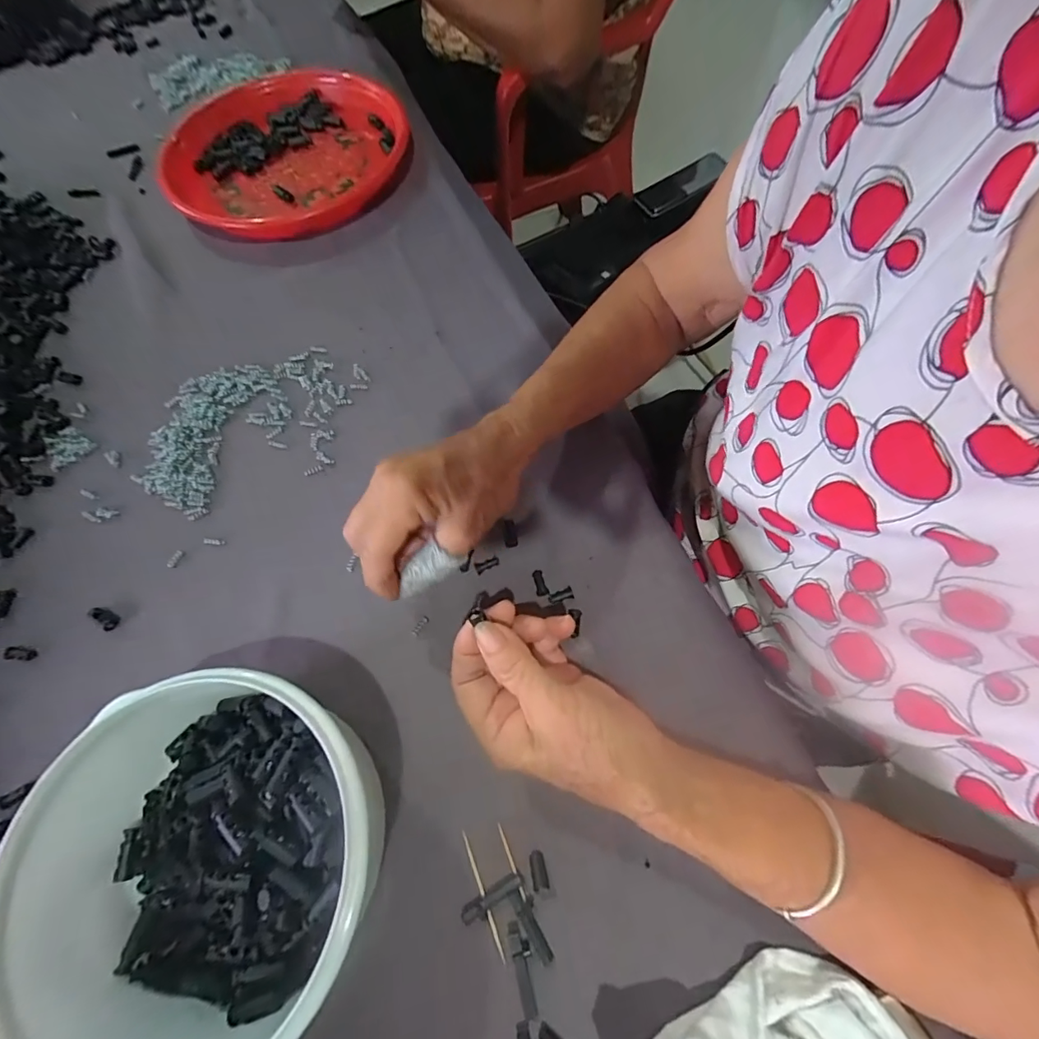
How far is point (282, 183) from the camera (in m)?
0.49
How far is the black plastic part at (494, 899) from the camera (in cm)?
25.6
